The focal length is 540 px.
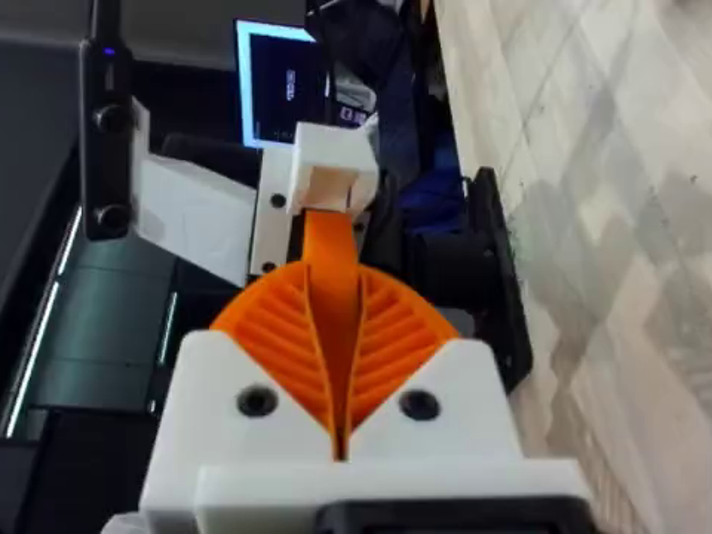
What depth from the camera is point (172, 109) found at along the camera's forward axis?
11.710 feet

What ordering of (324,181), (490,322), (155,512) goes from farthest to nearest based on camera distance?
(490,322)
(324,181)
(155,512)

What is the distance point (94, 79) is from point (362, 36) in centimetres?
94.7

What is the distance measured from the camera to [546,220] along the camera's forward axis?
15.50 inches

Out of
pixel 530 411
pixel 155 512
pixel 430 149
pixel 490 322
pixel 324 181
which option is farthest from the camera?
pixel 430 149

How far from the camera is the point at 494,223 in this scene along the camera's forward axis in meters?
0.46

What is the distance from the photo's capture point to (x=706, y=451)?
22.9cm

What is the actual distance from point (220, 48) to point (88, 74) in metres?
3.66

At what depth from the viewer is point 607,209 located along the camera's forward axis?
1.048ft

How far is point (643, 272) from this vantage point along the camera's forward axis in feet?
0.92

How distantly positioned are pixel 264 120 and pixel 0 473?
160.8 centimetres

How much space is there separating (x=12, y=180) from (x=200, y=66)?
1.50 metres

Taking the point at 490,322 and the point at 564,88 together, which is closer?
the point at 564,88

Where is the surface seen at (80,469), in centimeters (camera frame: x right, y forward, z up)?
(-74.4, 142.8, -54.8)

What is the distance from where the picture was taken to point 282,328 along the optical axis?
0.14 metres

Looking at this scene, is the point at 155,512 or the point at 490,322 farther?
the point at 490,322

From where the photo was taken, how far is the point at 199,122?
354.9 centimetres

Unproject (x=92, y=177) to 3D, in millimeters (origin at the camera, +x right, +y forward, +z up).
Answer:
(-164, 327, 56)

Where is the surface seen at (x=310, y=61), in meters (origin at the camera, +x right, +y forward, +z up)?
(-0.173, 2.038, 0.780)

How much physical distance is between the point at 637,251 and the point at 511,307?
136mm

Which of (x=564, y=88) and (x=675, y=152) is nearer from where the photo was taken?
(x=675, y=152)

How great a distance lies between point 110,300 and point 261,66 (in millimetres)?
1820

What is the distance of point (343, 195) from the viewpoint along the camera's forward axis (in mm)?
216
